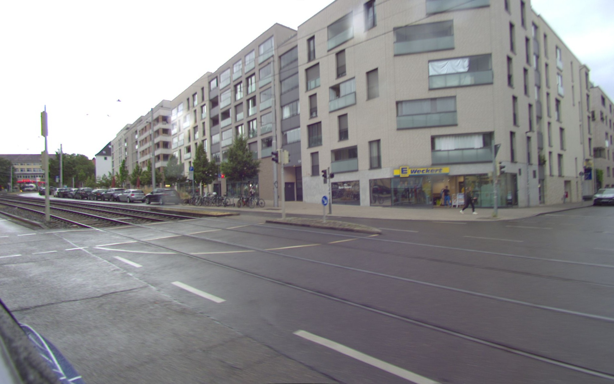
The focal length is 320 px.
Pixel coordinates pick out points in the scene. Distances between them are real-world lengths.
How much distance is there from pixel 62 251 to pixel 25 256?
2.88ft

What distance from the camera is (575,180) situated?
122ft

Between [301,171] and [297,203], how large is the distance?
3921mm

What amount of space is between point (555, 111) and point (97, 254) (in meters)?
40.9

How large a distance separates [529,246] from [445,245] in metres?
2.26

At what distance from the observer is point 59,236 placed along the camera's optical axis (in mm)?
11460

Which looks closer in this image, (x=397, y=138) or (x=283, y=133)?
(x=397, y=138)

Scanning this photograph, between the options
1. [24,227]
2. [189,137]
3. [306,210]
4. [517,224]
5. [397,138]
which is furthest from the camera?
[189,137]

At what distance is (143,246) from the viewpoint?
9.79m

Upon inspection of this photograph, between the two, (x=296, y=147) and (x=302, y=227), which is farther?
(x=296, y=147)

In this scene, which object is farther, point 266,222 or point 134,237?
point 266,222

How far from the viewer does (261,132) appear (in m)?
40.0

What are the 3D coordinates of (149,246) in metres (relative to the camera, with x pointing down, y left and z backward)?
(1.66, 4.67, -9.73)

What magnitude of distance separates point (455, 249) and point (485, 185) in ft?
242

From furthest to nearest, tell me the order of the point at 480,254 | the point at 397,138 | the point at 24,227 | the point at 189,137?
the point at 189,137
the point at 397,138
the point at 24,227
the point at 480,254

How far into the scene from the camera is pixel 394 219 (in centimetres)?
1866

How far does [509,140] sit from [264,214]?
19.1 metres

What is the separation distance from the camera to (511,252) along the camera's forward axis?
25.6 feet

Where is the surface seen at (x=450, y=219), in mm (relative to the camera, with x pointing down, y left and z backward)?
(1597, -8640, -18558)

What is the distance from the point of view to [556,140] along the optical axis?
1282 inches

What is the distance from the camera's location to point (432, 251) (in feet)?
26.2

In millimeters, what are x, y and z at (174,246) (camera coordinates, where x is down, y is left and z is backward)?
(1627, 3820, -9539)

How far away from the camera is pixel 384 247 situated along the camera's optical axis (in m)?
8.72
